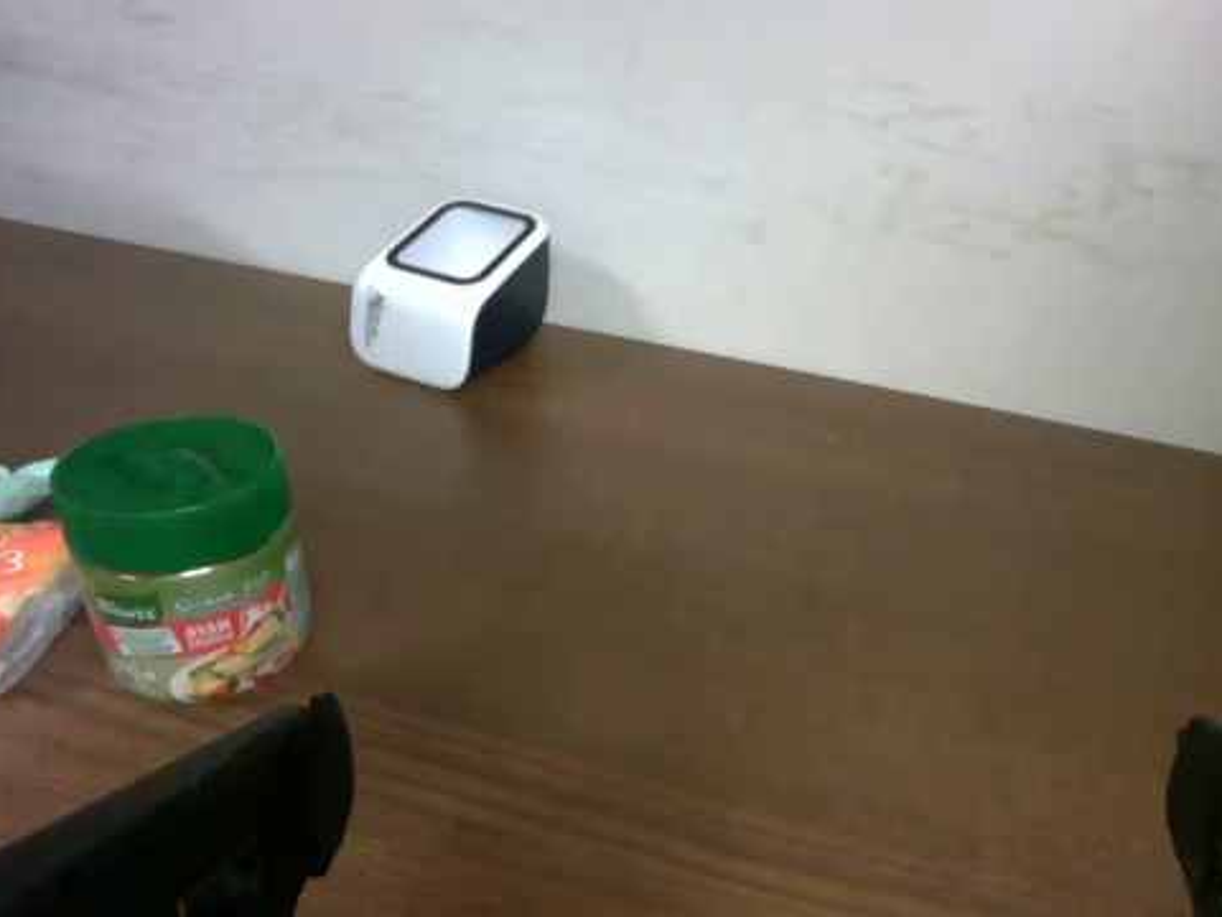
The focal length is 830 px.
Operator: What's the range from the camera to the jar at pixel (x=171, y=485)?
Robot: 26.7 centimeters
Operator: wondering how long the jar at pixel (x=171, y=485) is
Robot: 10.0 centimeters
